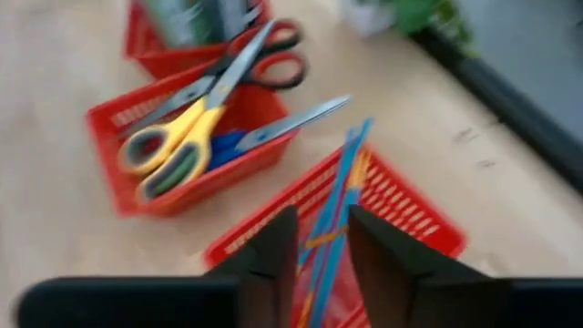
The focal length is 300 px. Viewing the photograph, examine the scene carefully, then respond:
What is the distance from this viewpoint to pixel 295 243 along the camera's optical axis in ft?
0.279

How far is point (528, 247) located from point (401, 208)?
12.9 centimetres

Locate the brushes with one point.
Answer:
(342, 224)

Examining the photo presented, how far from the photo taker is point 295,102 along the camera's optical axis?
329mm

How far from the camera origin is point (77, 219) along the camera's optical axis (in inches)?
10.37

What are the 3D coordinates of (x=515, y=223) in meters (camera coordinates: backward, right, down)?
(-0.265, 0.202, 0.053)

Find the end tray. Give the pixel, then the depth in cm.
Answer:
(400, 214), 23.5 cm

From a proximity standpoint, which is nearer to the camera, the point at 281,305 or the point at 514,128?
the point at 281,305

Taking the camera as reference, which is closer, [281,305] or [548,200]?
[281,305]

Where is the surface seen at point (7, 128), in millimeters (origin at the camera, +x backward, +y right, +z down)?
(-309, -303, -39)

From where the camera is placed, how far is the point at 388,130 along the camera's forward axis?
0.312 metres

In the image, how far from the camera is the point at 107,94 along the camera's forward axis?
0.333 meters

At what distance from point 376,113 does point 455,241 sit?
0.164 meters

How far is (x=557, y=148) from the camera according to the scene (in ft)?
0.941

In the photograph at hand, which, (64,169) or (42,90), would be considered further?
(42,90)

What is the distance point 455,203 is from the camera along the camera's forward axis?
10.79 inches

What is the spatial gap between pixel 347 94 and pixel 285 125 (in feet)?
0.409

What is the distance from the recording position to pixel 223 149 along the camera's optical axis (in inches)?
9.94

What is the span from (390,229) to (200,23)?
11.30 inches
